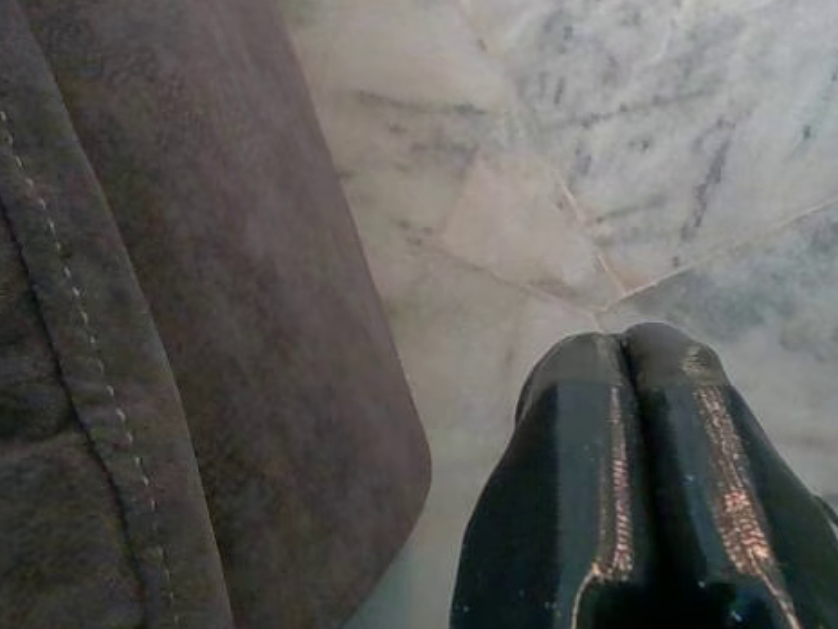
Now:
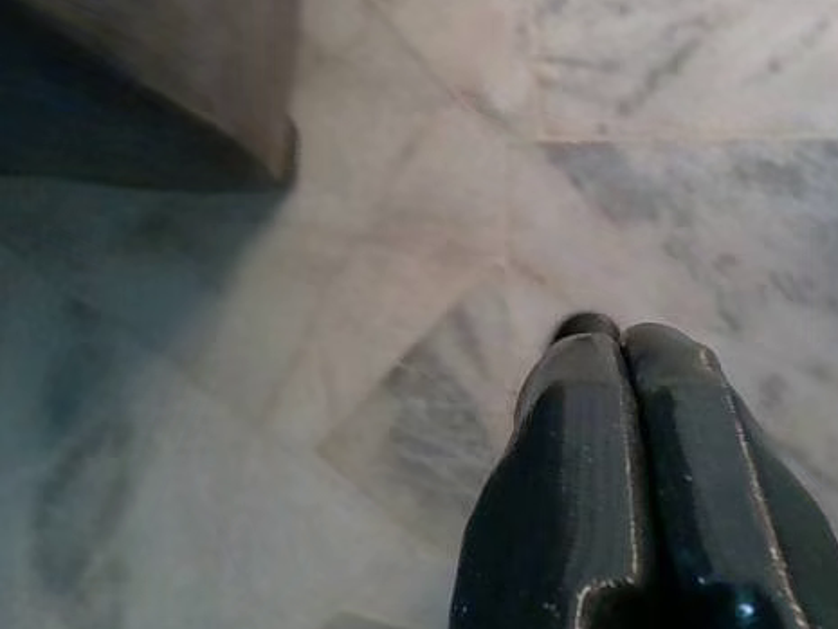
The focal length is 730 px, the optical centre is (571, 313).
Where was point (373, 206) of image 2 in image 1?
[500, 422]
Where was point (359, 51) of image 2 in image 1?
[425, 288]
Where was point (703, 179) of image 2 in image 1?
[789, 265]
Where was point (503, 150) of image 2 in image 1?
[595, 320]
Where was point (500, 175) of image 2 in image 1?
hidden
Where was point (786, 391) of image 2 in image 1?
out of view
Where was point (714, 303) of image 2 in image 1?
out of view
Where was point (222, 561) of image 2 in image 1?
out of view
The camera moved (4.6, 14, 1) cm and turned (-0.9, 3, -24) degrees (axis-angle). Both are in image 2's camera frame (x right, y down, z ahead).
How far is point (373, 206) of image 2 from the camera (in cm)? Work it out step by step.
Match in image 1: (500, 422)
Lens distortion: small
Corrected for the turn = (500, 422) rotated by (0.9, -3, 24) degrees = (426, 365)
Disparity in y = 365 − 206 = 159 px
Pixels from centre = 365 − 313 = 52 px
Depth = (focal length × move down − pixels from centre × move ahead) / disparity = (730 × 14 − 52 × 1) / 159 = (10220 − 52) / 159 = 10168 / 159 = 63.9 cm
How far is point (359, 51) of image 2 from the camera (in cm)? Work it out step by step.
Match in image 1: (425, 288)
Lens distortion: small
Corrected for the turn = (425, 288) rotated by (0.9, -3, 24) degrees = (411, 211)
Disparity in y = 211 − 51 = 160 px
Pixels from centre = 211 − 313 = -102 px
Depth = (focal length × move down − pixels from centre × move ahead) / disparity = (730 × 14 − (-102) × 1) / 160 = (10220 − (-102)) / 160 = 10322 / 160 = 64.5 cm
